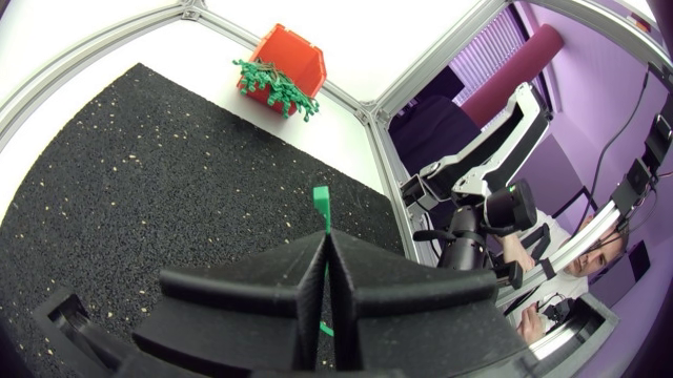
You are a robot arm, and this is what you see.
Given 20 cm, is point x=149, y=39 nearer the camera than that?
no
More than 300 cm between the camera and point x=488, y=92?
no
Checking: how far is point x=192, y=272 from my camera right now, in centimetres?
It's about 4.0 cm away.
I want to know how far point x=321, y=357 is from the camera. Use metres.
It's roughly 0.203 m from the lens.
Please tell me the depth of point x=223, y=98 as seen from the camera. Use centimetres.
It's roughly 39.6 cm from the lens.
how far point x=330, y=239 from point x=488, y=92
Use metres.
2.626 m
